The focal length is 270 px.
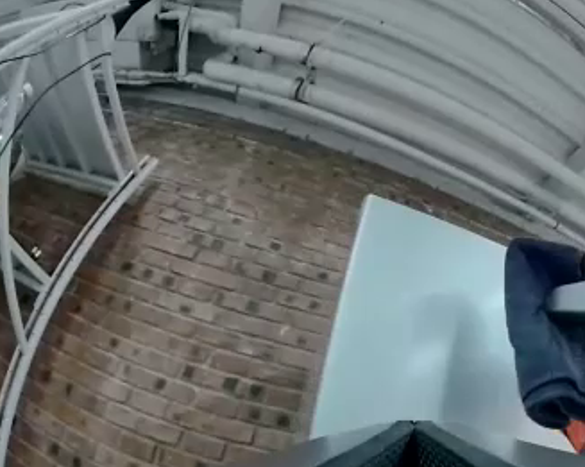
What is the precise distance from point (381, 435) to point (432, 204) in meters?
1.337

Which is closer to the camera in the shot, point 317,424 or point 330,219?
point 317,424

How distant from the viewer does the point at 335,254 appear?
997mm

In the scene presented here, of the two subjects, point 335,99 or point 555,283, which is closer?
point 555,283

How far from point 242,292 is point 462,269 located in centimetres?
75.5

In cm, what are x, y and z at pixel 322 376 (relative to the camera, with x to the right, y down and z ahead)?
(1.5, 9.5, 16.8)

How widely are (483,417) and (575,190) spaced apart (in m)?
1.505

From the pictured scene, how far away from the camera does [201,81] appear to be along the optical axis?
4.432 feet

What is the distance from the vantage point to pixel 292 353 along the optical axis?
77.1cm

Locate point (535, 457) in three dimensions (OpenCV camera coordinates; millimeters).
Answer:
(64, 65, 39)

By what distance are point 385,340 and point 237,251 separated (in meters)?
0.844

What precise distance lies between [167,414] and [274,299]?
450 millimetres

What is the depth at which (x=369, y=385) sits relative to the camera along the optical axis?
6.37 inches

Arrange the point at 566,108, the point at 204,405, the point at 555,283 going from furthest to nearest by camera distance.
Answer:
the point at 566,108, the point at 204,405, the point at 555,283

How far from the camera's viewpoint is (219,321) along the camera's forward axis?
32.73 inches

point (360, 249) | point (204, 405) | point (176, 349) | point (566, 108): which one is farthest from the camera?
point (566, 108)

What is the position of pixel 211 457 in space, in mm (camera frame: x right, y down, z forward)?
(-259, 544, 596)

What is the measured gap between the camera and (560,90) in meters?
0.923

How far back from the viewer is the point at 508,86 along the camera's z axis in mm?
1079

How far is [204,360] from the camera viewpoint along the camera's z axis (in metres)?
0.758

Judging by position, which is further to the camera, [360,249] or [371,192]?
[371,192]

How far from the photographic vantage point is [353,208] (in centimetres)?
115.1

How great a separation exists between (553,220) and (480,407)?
1.597 m
